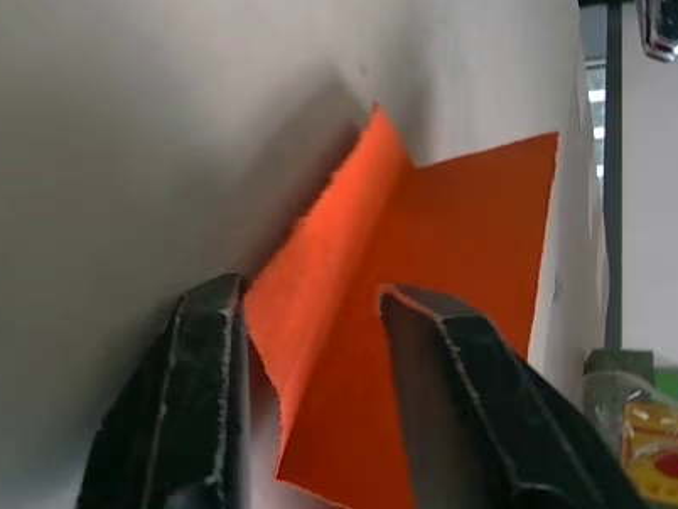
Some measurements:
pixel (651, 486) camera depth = 0.53 meters
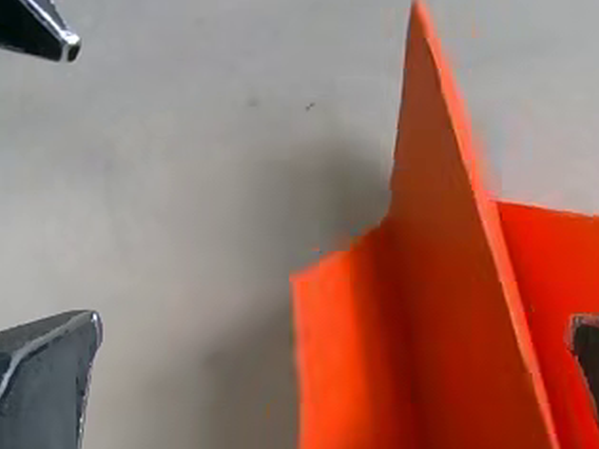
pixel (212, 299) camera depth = 0.17 meters
